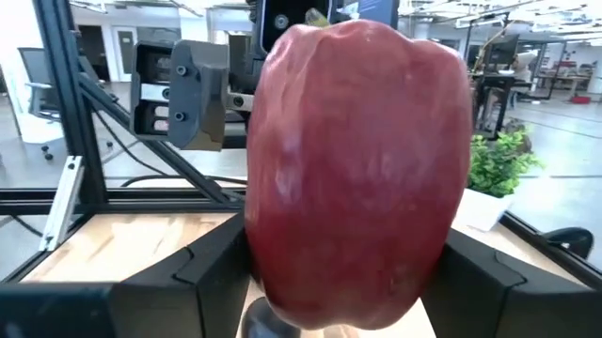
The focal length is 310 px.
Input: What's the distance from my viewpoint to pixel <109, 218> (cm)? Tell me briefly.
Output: In camera coordinates, pixel <109, 218> has a depth of 51.6 cm.
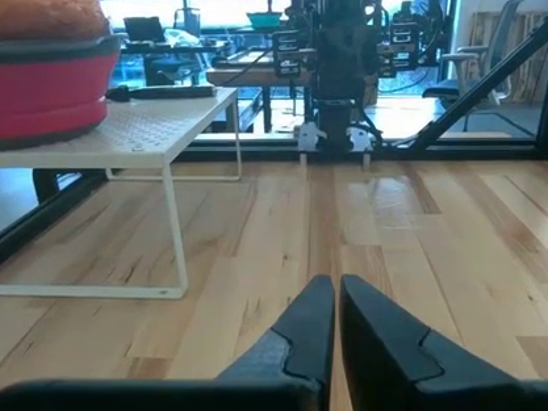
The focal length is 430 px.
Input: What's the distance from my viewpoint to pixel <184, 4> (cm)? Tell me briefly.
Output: In camera coordinates, pixel <184, 4> has a depth of 382.9 cm.
